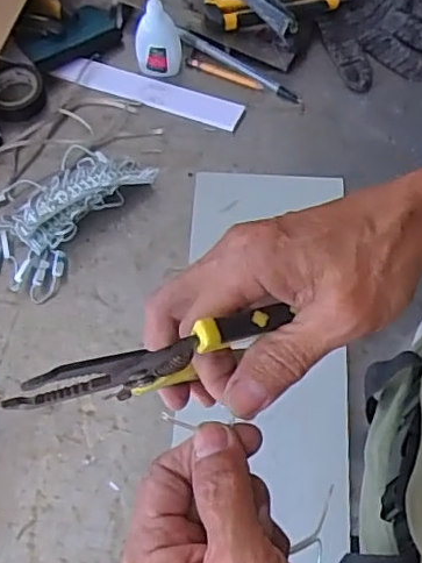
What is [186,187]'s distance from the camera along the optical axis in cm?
61.7

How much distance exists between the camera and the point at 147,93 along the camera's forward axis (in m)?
0.659

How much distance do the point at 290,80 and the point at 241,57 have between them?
5.7 centimetres

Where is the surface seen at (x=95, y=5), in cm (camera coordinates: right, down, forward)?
(-13.1, -31.3, 74.5)

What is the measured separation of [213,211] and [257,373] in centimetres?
34.7

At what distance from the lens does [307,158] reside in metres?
0.626

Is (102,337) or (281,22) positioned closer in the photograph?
(102,337)

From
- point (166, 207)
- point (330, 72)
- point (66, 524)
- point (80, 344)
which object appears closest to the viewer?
point (66, 524)

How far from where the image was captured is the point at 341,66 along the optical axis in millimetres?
678

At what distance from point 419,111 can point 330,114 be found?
0.089 meters

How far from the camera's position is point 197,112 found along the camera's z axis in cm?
65.2

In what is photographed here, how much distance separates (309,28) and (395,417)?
45.8 centimetres

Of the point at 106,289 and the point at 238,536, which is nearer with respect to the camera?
the point at 238,536

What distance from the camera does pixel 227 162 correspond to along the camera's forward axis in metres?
0.629

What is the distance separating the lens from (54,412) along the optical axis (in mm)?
523

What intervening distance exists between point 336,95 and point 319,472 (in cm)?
37.2

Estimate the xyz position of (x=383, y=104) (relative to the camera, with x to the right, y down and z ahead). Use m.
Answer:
(0.172, -0.177, 0.663)

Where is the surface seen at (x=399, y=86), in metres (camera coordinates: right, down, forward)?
(0.190, -0.196, 0.672)

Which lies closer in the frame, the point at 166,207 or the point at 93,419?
the point at 93,419

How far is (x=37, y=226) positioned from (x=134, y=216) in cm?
9.0

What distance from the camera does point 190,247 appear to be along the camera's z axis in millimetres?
591

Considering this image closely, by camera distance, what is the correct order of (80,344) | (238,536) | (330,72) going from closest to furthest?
(238,536) → (80,344) → (330,72)

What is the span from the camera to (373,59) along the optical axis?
0.682m
